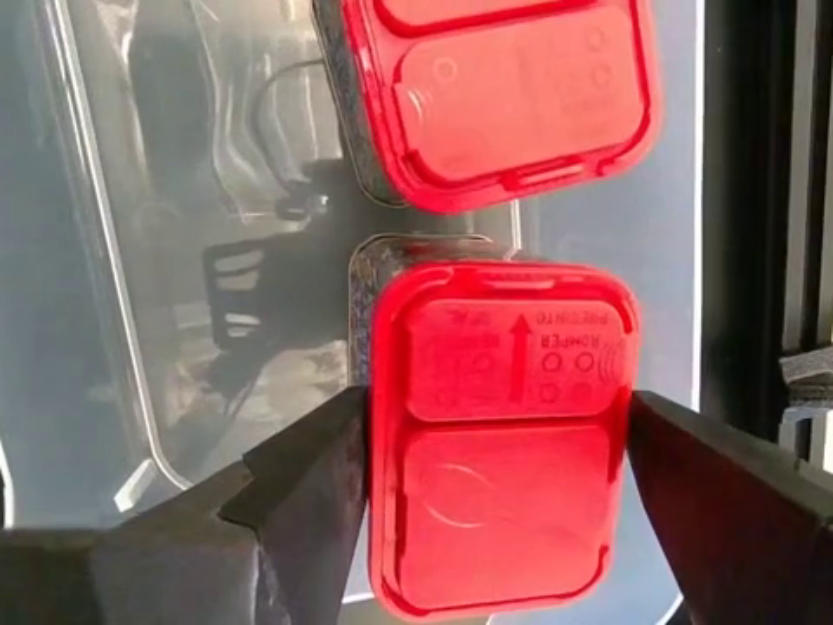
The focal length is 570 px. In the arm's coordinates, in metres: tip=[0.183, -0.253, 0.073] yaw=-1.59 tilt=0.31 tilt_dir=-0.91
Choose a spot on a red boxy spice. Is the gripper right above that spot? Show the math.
Red boxy spice: at (500, 455)
Going straight down, the gripper lands at: (508, 413)
Gap right in the picture ≈ -0.007 m
Gap up in the picture ≈ -0.001 m
Picture right, in the arm's axes = (cos(yaw), sin(yaw)) = (cos(-1.59), sin(-1.59)) = (-0.019, -1.000)
Picture up, in the arm's axes = (-sin(yaw), cos(yaw)) = (1.000, -0.019)
Move = gap right * picture right + gap up * picture up = -0.007 * (-0.019, -1.000) + (-0.001) * (1.000, -0.019) = (-0.001, 0.007) m
Target = tip + move = (0.183, -0.253) + (-0.001, 0.007) = (0.182, -0.246) m
Distance to move = sqrt((-0.001)^2 + 0.007^2) = 0.007 m
Lined up (within 0.02 m)? 0.007 < 0.02, so yes
